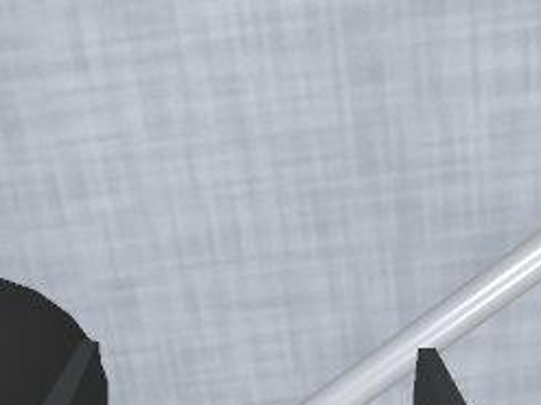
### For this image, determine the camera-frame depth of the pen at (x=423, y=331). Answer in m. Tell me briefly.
Roughly 0.145 m.

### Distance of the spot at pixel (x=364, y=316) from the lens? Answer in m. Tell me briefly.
0.151 m or so.

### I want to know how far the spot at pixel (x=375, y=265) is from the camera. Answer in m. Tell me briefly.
0.148 m from the camera.

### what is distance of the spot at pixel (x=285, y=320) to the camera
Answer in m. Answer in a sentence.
I'd say 0.152 m.

